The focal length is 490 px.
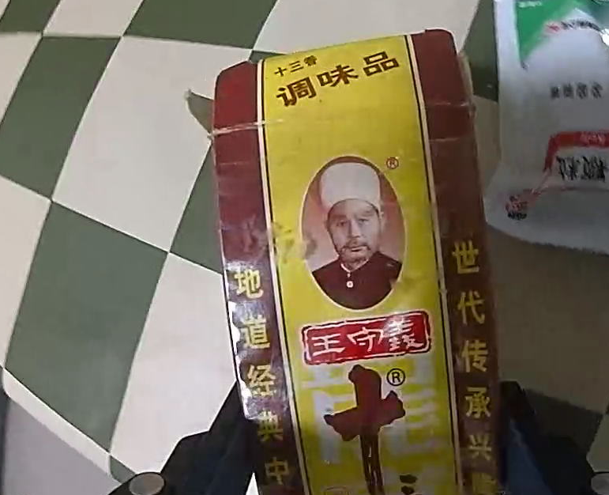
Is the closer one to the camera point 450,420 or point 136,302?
point 450,420

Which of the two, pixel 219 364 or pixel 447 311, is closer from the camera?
pixel 447 311

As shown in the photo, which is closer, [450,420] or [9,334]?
[450,420]

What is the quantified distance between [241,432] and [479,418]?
0.164ft

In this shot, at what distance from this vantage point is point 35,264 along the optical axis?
168mm

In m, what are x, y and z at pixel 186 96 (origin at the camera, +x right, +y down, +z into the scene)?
(-0.040, -0.050, 0.154)

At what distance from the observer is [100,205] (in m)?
0.159

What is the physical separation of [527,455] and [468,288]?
3.5 cm

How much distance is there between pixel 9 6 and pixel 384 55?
0.857 feet

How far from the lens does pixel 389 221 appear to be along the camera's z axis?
3.69 inches

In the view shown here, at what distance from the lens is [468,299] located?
9.0 centimetres

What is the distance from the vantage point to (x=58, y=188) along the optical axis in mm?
170

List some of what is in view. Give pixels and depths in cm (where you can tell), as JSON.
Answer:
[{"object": "white sachet", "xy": [584, 138]}, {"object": "checkered table", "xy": [71, 168], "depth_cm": 16.9}]

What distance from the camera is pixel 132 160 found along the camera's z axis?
15.7cm

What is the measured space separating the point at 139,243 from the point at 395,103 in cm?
9.3

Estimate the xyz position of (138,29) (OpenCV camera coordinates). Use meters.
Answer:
(-0.068, -0.086, 0.172)

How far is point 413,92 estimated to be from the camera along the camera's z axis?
0.096m

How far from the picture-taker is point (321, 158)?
0.318 feet
